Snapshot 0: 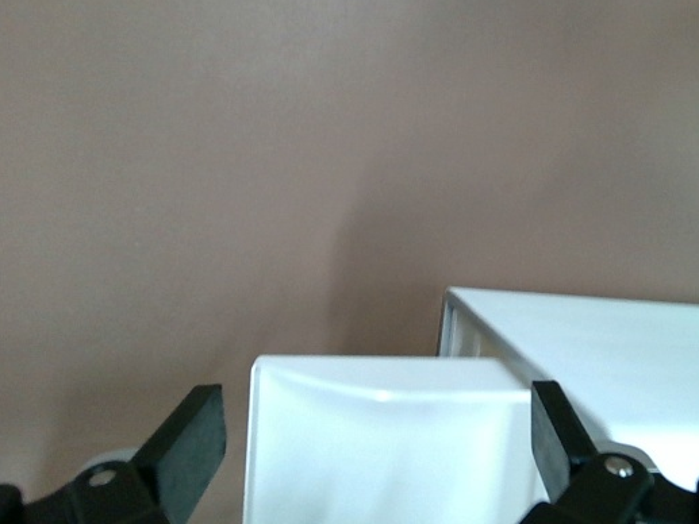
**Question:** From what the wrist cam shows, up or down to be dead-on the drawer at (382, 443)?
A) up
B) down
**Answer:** B) down

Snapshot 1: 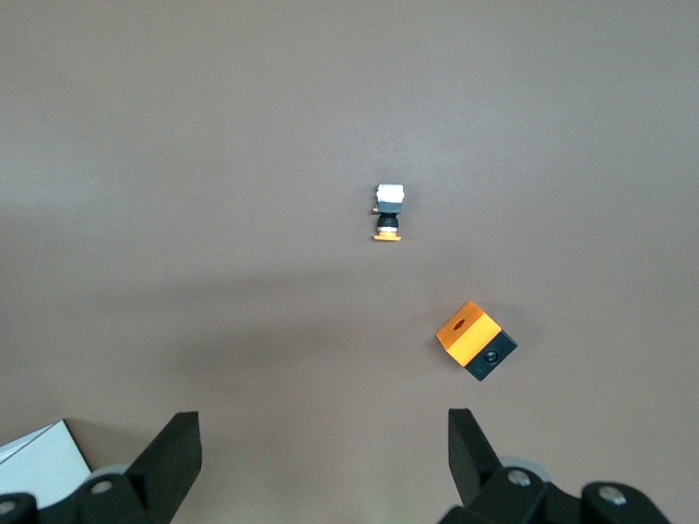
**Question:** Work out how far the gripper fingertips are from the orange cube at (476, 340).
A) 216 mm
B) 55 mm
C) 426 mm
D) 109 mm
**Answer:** C) 426 mm

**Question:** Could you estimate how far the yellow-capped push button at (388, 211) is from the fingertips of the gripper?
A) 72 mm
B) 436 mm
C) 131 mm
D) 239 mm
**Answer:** B) 436 mm

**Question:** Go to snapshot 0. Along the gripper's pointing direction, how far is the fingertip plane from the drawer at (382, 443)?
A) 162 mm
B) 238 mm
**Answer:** A) 162 mm

